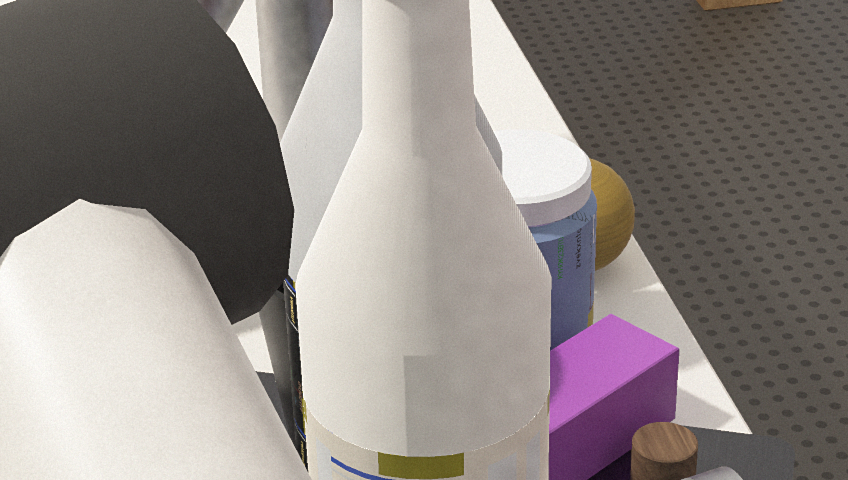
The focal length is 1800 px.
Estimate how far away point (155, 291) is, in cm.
35.9
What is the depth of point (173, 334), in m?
0.353
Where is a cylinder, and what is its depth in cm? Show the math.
Location: (663, 452)
Endpoints: (632, 451), (697, 451)
Apparent span = 697 - 632 = 65 px
True span: about 2.6 cm
Distance = focal length * true span / apparent span = 1800 * 2.6 / 65 = 72.0 cm
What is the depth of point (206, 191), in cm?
38.6
